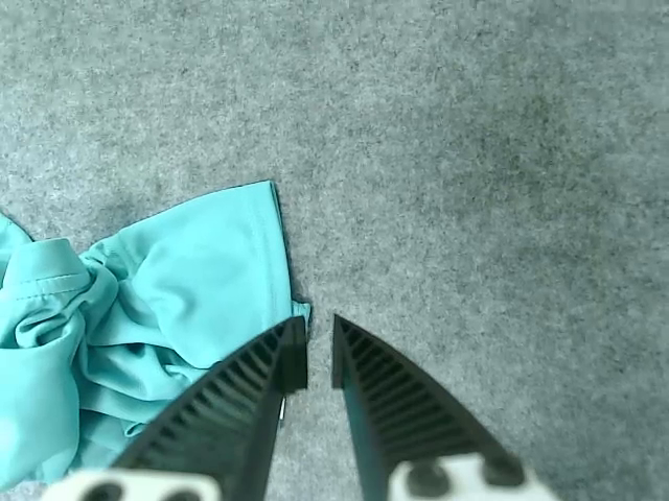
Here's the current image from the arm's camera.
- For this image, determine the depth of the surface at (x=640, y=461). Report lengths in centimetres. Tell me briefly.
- Somewhere near 25.2cm.
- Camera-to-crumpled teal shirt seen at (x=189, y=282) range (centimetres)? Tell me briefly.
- 27.0cm from the camera.
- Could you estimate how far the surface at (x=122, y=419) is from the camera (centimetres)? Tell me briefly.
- Depth: 26.8cm.
